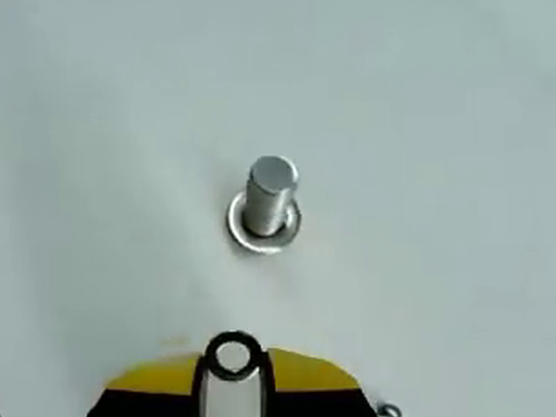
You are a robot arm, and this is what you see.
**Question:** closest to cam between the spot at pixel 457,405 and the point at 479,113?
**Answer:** spot at pixel 457,405

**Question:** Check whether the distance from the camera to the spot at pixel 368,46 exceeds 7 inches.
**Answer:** yep

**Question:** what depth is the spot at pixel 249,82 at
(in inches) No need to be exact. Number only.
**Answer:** 10

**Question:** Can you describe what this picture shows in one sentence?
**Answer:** A short silver metal cylinder with a ring around its base sits against a plain pale surface, with a yellow and black gripper reaching in from the bottom edge.

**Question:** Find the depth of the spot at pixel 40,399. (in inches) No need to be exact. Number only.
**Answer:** 6

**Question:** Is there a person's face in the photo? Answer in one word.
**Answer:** No

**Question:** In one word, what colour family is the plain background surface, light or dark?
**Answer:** Light

